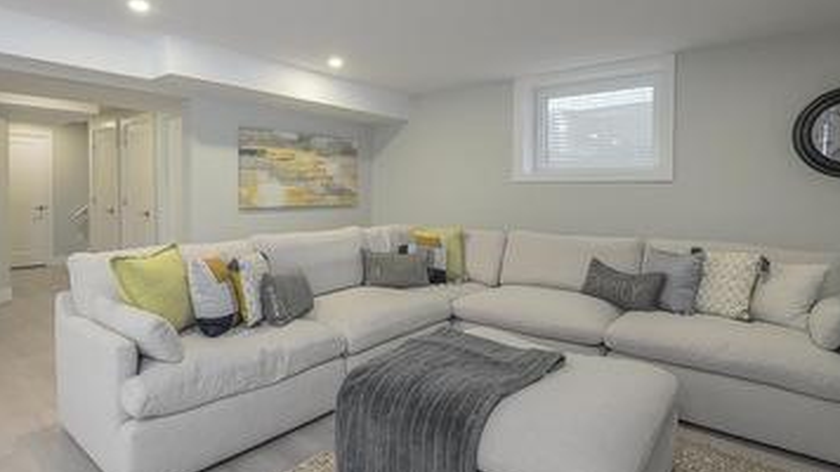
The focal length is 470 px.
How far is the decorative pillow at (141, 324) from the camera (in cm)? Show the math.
Edge pixels: (93, 298), (182, 357)
True size ≈ 44.0 cm
Size in pixels = √((182 − 93)² + (357 − 298)²) = 107 px
Distance from the camera = focal length × true size ÷ size in pixels = 470 × 44.0 ÷ 107 = 193.3 cm
